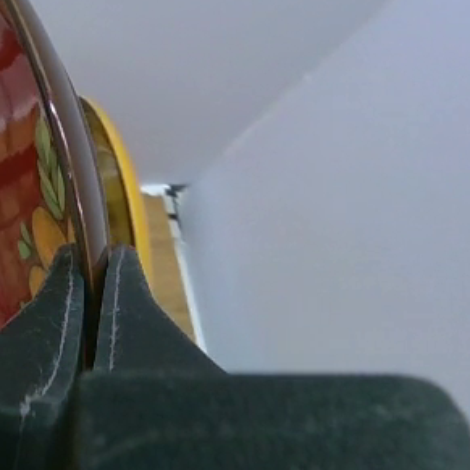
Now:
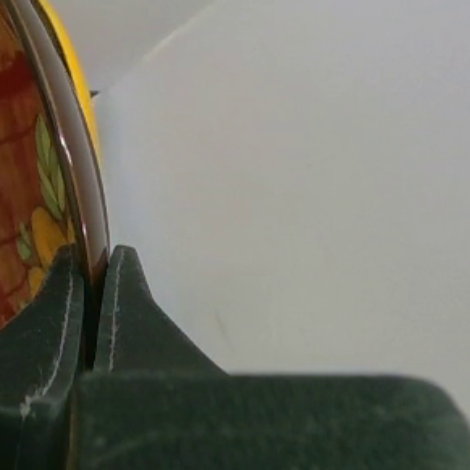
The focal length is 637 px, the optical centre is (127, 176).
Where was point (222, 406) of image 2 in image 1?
on the gripper
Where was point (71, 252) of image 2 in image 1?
on the gripper
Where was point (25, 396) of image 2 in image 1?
on the gripper
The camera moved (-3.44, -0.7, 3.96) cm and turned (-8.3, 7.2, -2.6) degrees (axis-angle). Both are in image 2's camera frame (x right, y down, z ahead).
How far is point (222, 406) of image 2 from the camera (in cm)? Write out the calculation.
Same point in image 1: it moves with the camera, so can't triangulate
Depth by eye ≈ 3.3 cm
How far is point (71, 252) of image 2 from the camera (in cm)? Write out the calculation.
Same point in image 1: it moves with the camera, so can't triangulate
Depth by eye ≈ 13.6 cm
